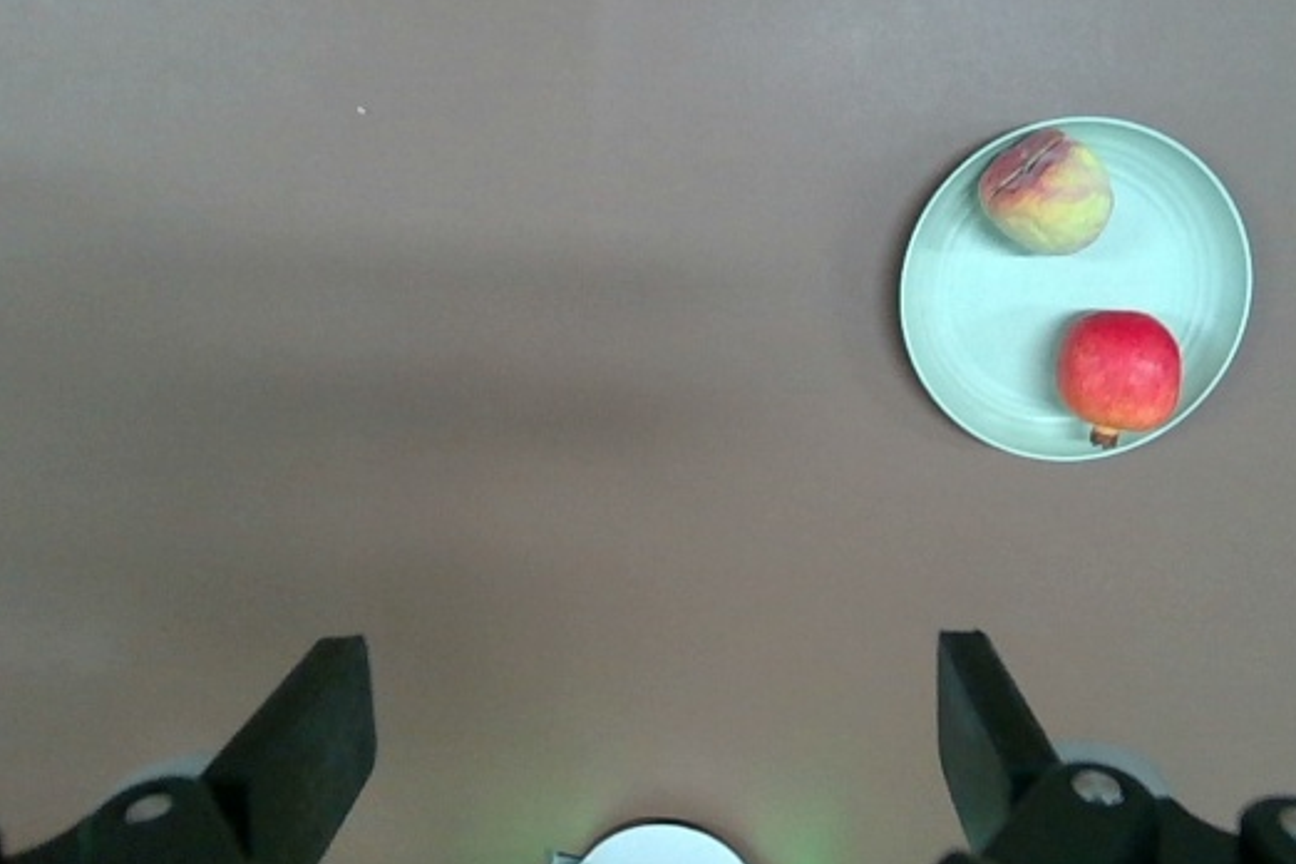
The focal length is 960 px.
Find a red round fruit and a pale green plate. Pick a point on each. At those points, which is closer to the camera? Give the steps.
Red round fruit: pixel (1118, 373), depth ≈ 57.3 cm
Pale green plate: pixel (991, 309), depth ≈ 63.9 cm
Depths: 57.3 < 63.9
Closer: red round fruit
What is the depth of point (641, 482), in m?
0.678
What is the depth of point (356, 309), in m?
0.665
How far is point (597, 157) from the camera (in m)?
0.638
